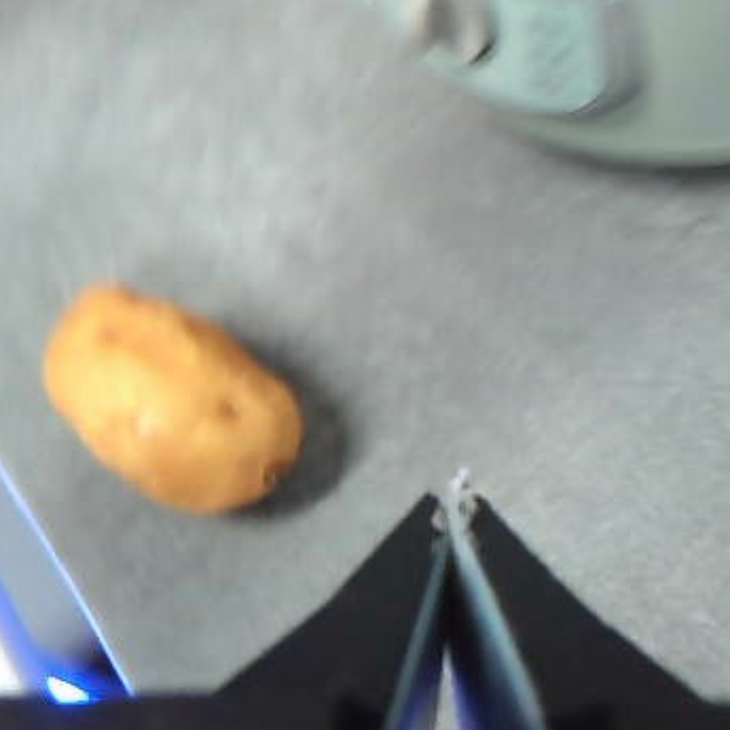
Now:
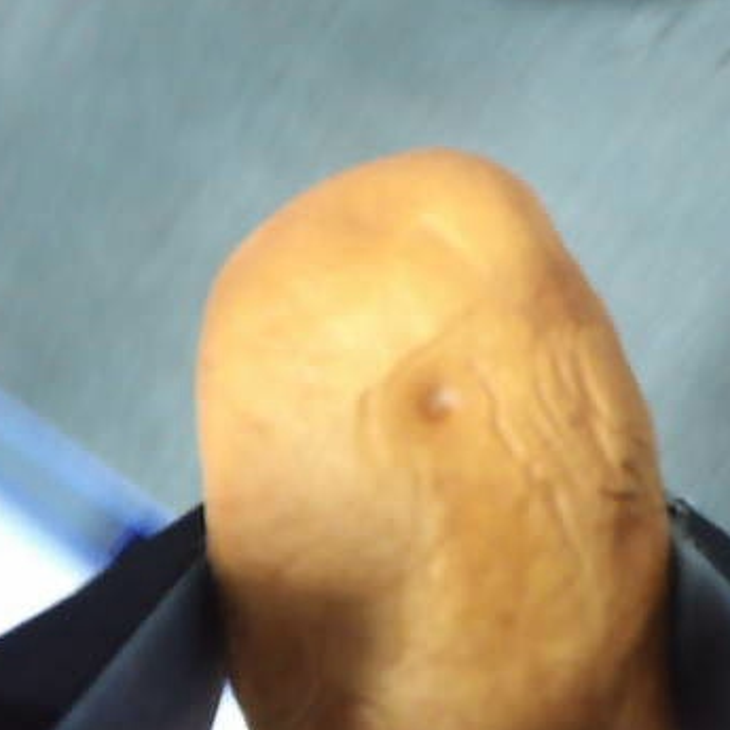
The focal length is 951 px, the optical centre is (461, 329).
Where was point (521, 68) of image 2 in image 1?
[542, 231]
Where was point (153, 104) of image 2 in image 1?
[203, 194]
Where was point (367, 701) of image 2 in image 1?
moved
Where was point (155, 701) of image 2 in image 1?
on the gripper
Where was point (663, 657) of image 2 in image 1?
on the gripper
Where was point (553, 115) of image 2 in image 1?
[559, 281]
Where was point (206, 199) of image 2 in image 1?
[216, 287]
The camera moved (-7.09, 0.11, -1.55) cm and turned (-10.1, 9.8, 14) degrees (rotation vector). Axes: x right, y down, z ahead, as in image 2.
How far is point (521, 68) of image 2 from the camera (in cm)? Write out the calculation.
In image 1: (542, 231)
Lens distortion: small
Without the rotation = (542, 231) rotated by (10.1, -9.8, -14) degrees = (332, 60)
Shift in x = 332 - 521 = -189 px
Pixels from centre = 332 - 461 = -129 px
Depth = (focal length * move right - pixels from centre * move ahead) / shift = (951 * (-7.09) - (-129) * (-1.55)) / (-189) = (-6742.59 - 199.95) / (-189) = -6942.54 / (-189) = 36.7 cm
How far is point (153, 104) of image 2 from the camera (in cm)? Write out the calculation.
In image 1: (203, 194)
Lens distortion: small
Without the rotation = (203, 194) rotated by (10.1, -9.8, -14) degrees = (-45, 99)
Shift in x = -45 - 153 = -198 px
Pixels from centre = -45 - 461 = -506 px
Depth = (focal length * move right - pixels from centre * move ahead) / shift = (951 * (-7.09) - (-506) * (-1.55)) / (-198) = (-6742.59 - 784.3) / (-198) = -7526.89 / (-198) = 38.0 cm
